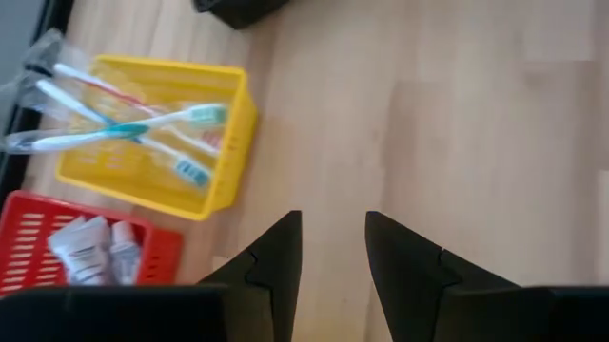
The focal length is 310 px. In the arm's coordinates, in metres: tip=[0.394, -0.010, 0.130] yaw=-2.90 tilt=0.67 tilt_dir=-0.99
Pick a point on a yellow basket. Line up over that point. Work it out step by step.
Yellow basket: pixel (224, 157)
Going straight down, the gripper lands at: (366, 245)
Gap right in the picture ≈ -0.091 m
Gap up in the picture ≈ 0.058 m
Picture right, in the arm's axes = (cos(yaw), sin(yaw)) = (cos(-2.90), sin(-2.90)) = (-0.971, -0.239)
Picture up, in the arm's axes = (-sin(yaw), cos(yaw)) = (0.239, -0.971)
Move = gap right × picture right + gap up × picture up = -0.091 × (-0.971, -0.239) + 0.058 × (0.239, -0.971) = (0.102, -0.035) m
Goal = tip + move = (0.394, -0.010) + (0.102, -0.035) = (0.496, -0.045) m
Length of the move = √(0.102² + (-0.035)²) = 0.108 m
Lined up already (within 0.02 m)? 0.108 ≥ 0.02, so no
